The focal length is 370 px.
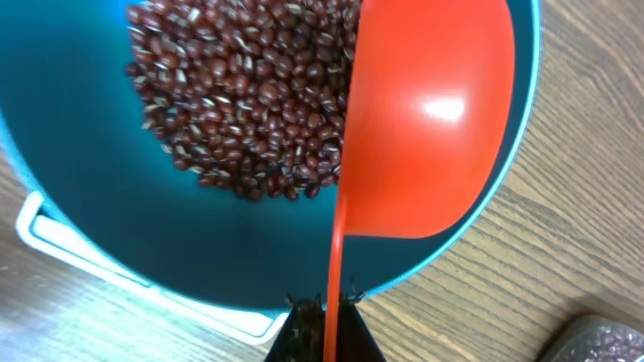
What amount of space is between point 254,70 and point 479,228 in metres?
0.18

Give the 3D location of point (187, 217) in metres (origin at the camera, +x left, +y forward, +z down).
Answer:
(0.057, 0.158, 0.015)

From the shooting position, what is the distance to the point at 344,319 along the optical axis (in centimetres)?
7.8

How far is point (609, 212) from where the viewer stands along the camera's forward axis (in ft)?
0.85

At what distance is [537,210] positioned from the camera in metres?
0.25

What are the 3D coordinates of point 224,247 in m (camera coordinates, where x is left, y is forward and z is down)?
(0.040, 0.154, 0.027)

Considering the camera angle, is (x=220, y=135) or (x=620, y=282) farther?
(x=620, y=282)

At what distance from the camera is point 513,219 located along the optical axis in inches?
9.85

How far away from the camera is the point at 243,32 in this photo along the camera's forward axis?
149 millimetres

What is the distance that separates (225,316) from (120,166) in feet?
0.39

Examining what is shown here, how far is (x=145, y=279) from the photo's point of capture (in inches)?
4.76

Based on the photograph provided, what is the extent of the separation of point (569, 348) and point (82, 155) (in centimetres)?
31.9

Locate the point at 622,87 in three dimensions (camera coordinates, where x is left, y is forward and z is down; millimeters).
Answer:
(-201, 239, -63)

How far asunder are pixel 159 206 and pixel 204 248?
0.03 m

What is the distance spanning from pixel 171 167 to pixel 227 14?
2.72 inches

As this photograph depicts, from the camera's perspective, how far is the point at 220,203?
0.562ft

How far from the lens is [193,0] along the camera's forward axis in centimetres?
14.8

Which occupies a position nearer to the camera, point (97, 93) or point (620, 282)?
point (97, 93)

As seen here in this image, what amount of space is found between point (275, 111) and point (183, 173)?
5.0 centimetres

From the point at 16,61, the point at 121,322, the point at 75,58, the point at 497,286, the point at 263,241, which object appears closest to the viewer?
the point at 16,61

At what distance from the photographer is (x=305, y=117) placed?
0.16m

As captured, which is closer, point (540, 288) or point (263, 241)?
point (263, 241)

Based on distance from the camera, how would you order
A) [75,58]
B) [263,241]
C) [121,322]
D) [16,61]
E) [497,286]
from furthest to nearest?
[497,286] → [121,322] → [263,241] → [75,58] → [16,61]
